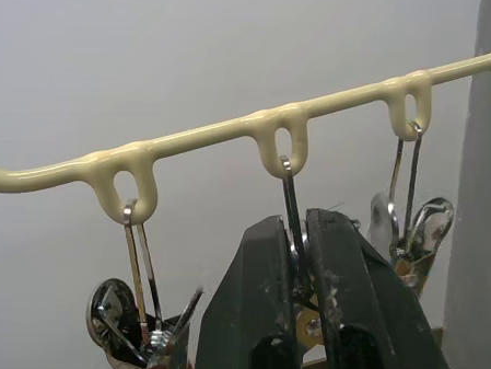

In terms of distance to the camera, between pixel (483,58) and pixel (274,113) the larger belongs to pixel (483,58).
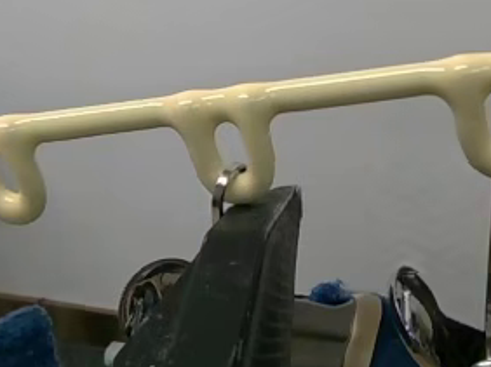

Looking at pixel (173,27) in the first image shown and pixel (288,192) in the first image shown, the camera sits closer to pixel (288,192) in the first image shown.
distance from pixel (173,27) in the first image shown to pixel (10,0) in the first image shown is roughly 0.227 m
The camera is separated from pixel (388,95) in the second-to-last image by 0.137 m.
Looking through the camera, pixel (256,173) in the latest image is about 0.106 m away.
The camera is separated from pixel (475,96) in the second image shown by 0.099 m.
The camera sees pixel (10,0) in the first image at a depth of 0.634 m.
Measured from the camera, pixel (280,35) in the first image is 0.735 m away.
